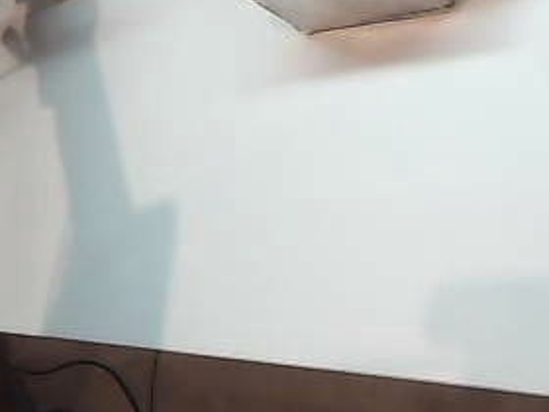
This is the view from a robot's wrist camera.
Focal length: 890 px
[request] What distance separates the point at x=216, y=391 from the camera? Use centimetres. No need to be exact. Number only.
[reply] 165
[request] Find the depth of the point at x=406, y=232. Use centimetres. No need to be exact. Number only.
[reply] 42
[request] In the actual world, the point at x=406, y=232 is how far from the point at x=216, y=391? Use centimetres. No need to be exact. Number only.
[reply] 129
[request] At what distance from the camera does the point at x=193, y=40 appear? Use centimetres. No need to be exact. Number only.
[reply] 56
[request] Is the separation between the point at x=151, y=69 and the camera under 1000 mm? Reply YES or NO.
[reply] YES.
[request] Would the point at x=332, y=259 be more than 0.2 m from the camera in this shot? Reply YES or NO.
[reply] YES.
